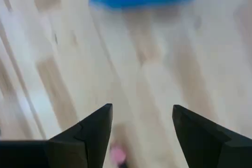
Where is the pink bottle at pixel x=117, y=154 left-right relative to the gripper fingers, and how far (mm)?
30 mm left or so.
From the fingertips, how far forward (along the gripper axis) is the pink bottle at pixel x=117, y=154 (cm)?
11 cm more.
